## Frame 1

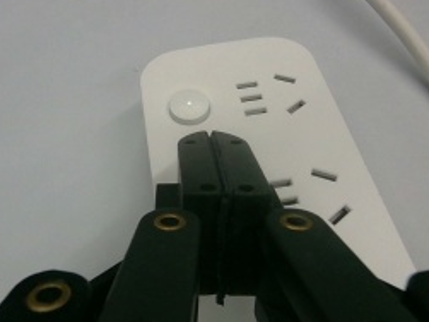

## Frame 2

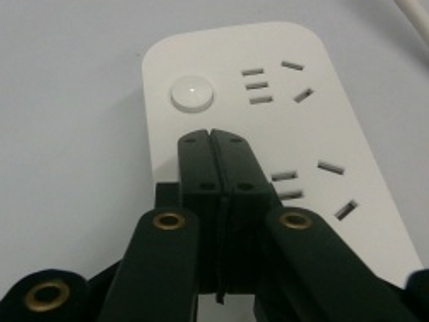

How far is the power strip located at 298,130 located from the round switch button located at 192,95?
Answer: The distance is about 3.8 centimetres.
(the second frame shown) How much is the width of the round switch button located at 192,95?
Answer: Looks like 1.5 centimetres.
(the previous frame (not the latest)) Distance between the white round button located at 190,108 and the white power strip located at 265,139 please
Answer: Estimated: 2.9 centimetres.
